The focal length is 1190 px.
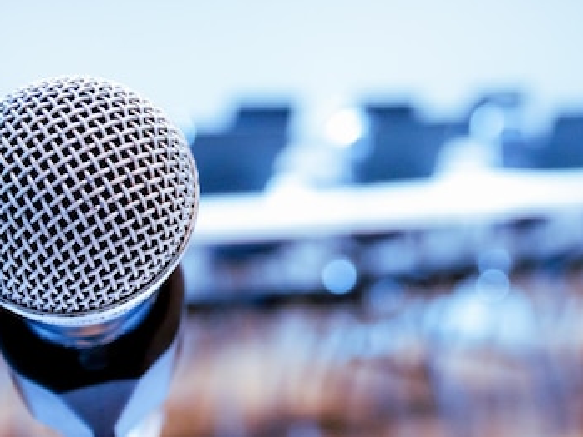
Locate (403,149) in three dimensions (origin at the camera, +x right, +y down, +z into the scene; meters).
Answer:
(0.41, -0.25, 4.38)

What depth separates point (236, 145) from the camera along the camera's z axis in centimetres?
380

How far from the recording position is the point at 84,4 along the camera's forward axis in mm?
7302

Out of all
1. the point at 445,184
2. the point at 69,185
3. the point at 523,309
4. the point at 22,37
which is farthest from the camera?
the point at 22,37

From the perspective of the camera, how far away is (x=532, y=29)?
9.29m

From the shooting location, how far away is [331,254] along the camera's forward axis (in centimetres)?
602

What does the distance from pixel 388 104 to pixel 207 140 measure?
3057 mm

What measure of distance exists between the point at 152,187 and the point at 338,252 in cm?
455

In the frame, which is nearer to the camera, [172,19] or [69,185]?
[69,185]

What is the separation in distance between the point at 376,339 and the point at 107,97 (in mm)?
4922

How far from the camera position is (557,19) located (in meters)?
9.41

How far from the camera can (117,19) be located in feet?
24.4

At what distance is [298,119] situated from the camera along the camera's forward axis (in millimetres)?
7536

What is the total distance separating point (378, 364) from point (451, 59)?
4347 mm

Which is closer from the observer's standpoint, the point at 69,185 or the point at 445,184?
the point at 69,185

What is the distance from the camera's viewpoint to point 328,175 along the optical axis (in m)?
4.87

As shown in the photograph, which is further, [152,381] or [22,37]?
[22,37]

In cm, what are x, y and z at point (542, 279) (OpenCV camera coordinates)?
(97, 24, 464)

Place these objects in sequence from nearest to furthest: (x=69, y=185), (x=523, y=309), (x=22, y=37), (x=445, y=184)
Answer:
(x=69, y=185) < (x=445, y=184) < (x=523, y=309) < (x=22, y=37)

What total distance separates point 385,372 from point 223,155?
60.4 inches

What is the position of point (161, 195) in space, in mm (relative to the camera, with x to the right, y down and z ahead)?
(-45, -8, 415)

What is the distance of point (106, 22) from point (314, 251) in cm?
211

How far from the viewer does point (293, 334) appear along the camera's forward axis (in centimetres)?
582
